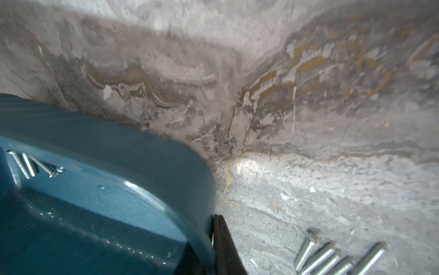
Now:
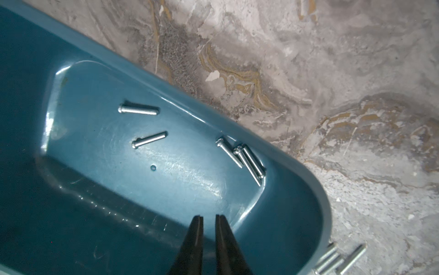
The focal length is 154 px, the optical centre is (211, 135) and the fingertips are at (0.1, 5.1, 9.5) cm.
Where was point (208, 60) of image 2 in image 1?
[95, 79]
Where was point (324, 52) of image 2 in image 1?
[199, 4]
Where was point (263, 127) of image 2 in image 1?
[177, 127]
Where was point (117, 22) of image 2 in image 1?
[24, 77]
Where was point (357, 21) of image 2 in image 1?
out of view
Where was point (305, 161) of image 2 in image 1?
[243, 151]
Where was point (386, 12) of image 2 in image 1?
out of view
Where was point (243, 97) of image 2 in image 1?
[142, 102]
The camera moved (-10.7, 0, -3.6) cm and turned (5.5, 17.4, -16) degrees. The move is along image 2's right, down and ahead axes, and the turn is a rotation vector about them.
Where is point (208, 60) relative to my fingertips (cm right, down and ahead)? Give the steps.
Same point in image 1: (95, 79)
Lens distortion: small
Corrected for the turn = (95, 79) rotated by (-5.5, -17.4, 16) degrees = (34, 35)
Parallax in x = 34 - 208 = -174 px
Pixels from centre = 34 - 211 = -177 px
Depth = (focal length * move right - pixels from centre * move ahead) / parallax = (154 * (-10.7) - (-177) * (-3.6)) / (-174) = (-1647.8 - 637.2) / (-174) = -2285 / (-174) = 13.1 cm
Right of the camera ~ -0.2 cm
Down from the camera ~ -6.0 cm
Offset = (right, down, depth) - fingertips = (-0.2, -6.0, 13.1) - (0.1, 5.1, 9.5) = (-0.3, -11.1, 3.6) cm
Between the fingers? no
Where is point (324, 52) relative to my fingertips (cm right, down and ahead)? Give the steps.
Same point in image 1: (199, 4)
Lens distortion: small
Corrected for the turn = (199, 4) rotated by (-5.5, -17.4, 16) degrees = (187, 19)
Parallax in x = 187 - 324 = -137 px
Pixels from centre = 187 - 211 = -24 px
Depth = (focal length * move right - pixels from centre * move ahead) / parallax = (154 * (-10.7) - (-24) * (-3.6)) / (-137) = (-1647.8 - 86.4) / (-137) = -1734.2 / (-137) = 12.7 cm
Right of the camera ~ 9.4 cm
Down from the camera ~ -6.4 cm
Offset = (right, down, depth) - fingertips = (9.4, -6.4, 12.7) - (0.1, 5.1, 9.5) = (9.3, -11.5, 3.2) cm
Between the fingers? no
